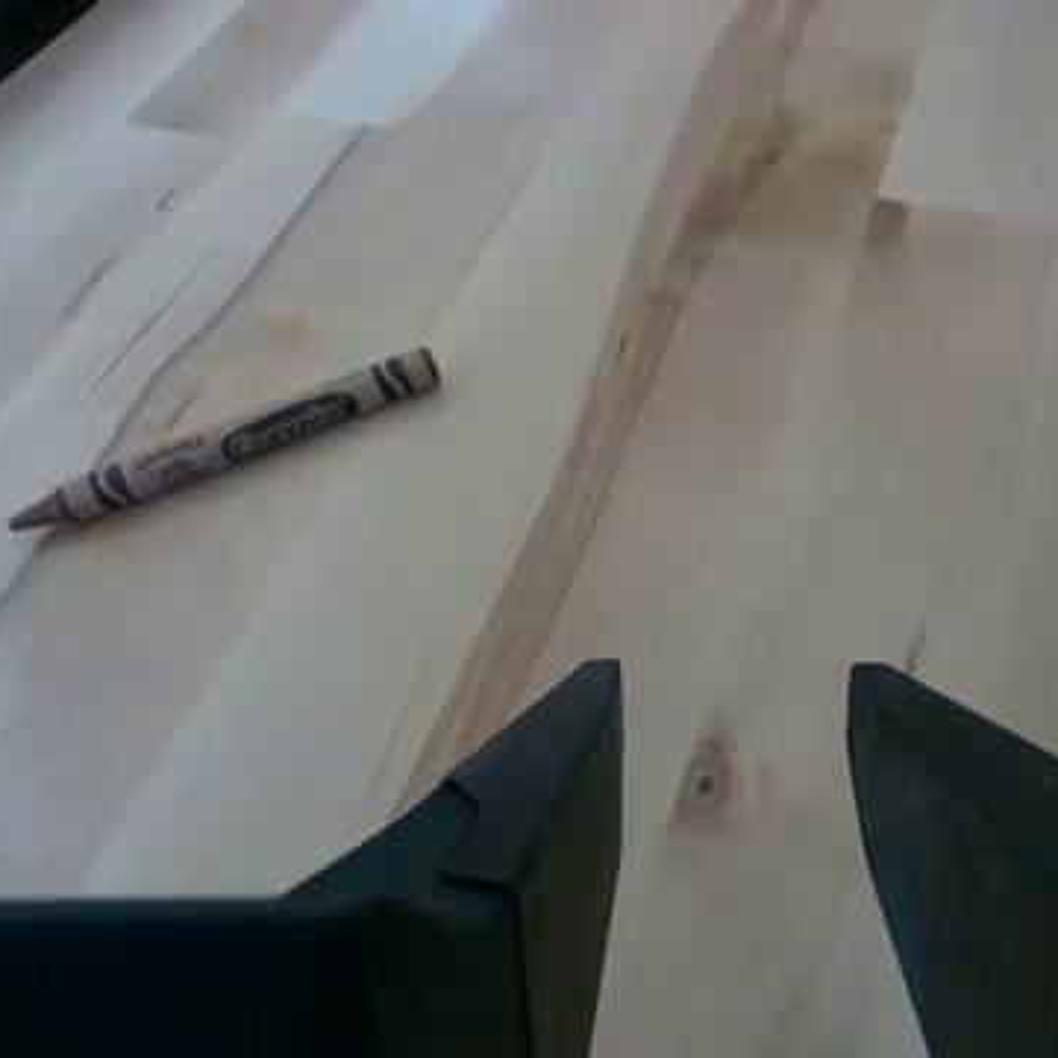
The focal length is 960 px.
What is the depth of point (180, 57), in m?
0.297
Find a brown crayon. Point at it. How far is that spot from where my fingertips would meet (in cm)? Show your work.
Where the fingertips would meet: at (740, 704), depth: about 11.0 cm
Brown crayon: at (177, 465), depth: about 19.7 cm
Ahead = object depth - fingertip depth = 19.7 - 11.0 = 8.7 cm
Right of the fingertips: about -10.8 cm
Down from the fingertips: about -3.4 cm
Total distance = sqrt(ahead^2 + right^2 + down^2) = sqrt(8.7^2 + (-10.8)^2 + (-3.4)^2) = 14.3 cm
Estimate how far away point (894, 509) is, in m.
0.184
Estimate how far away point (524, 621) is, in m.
0.176
